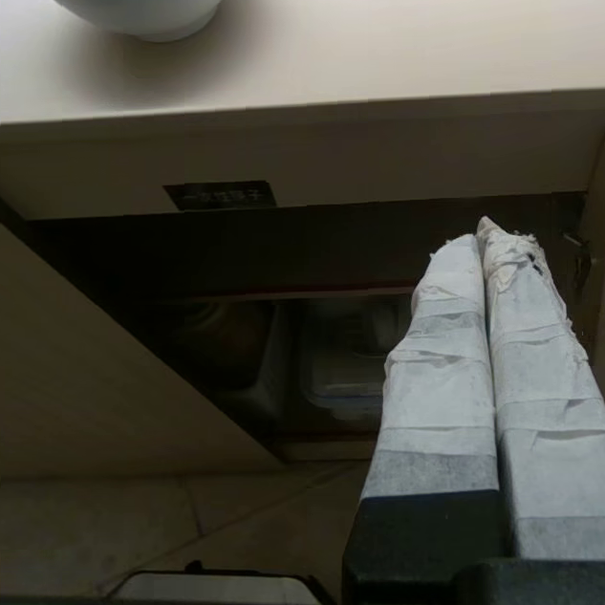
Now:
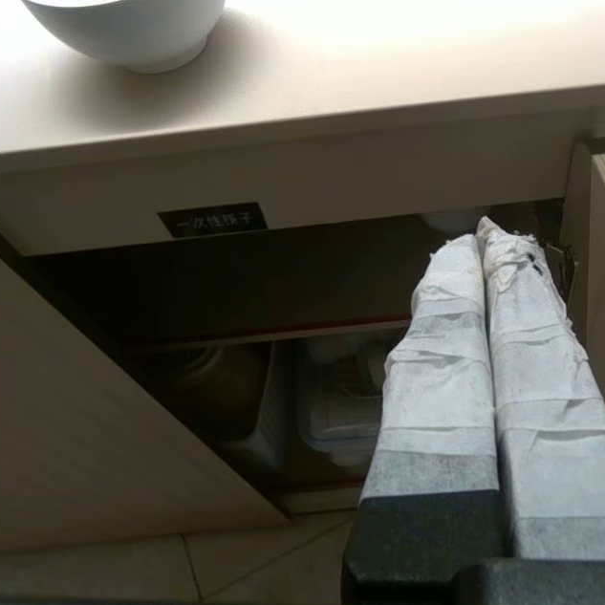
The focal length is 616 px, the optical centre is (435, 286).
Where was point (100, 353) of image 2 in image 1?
[104, 314]
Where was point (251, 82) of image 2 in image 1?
[262, 58]
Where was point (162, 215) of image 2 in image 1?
[167, 188]
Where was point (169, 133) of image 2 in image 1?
[174, 112]
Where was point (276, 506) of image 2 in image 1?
[274, 453]
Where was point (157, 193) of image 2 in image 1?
[162, 167]
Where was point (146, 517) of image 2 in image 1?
[149, 458]
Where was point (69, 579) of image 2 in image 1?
[74, 509]
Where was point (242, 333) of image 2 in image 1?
[247, 290]
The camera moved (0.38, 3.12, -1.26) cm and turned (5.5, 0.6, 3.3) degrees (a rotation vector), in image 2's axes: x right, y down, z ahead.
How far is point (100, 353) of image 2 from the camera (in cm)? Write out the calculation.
In image 1: (104, 314)
Lens distortion: small
Corrected for the turn = (104, 314) rotated by (-5.5, -0.6, -3.3) degrees = (96, 394)
Parallax in y = 394 − 353 = 41 px
Pixels from centre = 394 − 286 = 108 px
Depth = (focal length × move down − pixels from centre × move ahead) ÷ parallax = (616 × 3.12 − 108 × (-1.26)) ÷ 41 = (1921.92 − (-136.08)) ÷ 41 = 2058 ÷ 41 = 50.2 cm
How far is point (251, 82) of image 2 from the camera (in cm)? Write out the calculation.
In image 1: (262, 58)
Lens distortion: small
Corrected for the turn = (262, 58) rotated by (-5.5, -0.6, -3.3) degrees = (249, 133)
Parallax in y = 133 − 82 = 51 px
Pixels from centre = 133 − 286 = -153 px
Depth = (focal length × move down − pixels from centre × move ahead) ÷ parallax = (616 × 3.12 − (-153) × (-1.26)) ÷ 51 = (1921.92 − 192.78) ÷ 51 = 1729.14 ÷ 51 = 33.9 cm
